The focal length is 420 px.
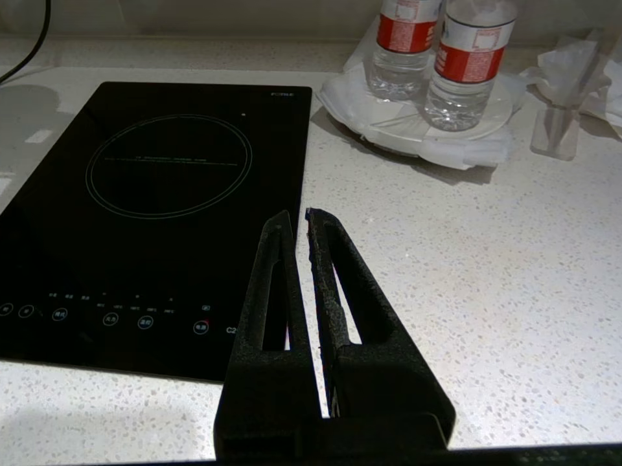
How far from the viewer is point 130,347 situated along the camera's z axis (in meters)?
0.322

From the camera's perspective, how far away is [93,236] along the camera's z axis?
398 millimetres

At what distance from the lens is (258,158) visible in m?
0.484

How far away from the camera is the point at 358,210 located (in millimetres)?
441

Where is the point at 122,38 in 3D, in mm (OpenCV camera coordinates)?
(-288, -298, 616)

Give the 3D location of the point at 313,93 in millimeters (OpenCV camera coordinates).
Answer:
(3, -193, 584)

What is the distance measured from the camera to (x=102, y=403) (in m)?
0.298

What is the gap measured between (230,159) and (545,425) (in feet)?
1.252

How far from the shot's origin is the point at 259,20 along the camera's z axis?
0.596 m

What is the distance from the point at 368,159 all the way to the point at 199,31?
33.4cm

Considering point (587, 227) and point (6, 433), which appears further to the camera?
point (587, 227)

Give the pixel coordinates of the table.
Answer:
[503,271]

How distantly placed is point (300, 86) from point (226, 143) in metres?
0.160

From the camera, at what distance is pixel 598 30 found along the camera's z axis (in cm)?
60.1

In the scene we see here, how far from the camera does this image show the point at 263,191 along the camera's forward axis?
0.447 m

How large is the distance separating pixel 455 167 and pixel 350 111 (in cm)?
13.3

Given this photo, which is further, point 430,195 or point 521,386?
point 430,195

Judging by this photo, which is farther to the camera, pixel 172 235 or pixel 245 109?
pixel 245 109
